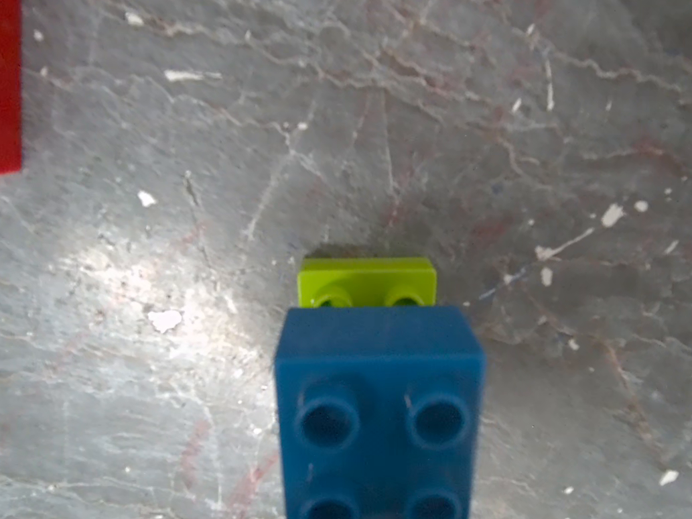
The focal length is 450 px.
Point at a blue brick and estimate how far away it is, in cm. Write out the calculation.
Location: (377, 373)
Edge pixels: (285, 493), (471, 489)
Size in pixels = sqrt((471 - 285)^2 + (493 - 489)^2) = 186 px
Actual size: about 3.0 cm
Distance = focal length * actual size / size in pixels = 450 * 3.0 / 186 = 7.3 cm
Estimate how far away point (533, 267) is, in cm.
11.5
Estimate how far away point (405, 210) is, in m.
0.107
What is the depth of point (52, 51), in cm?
9.1
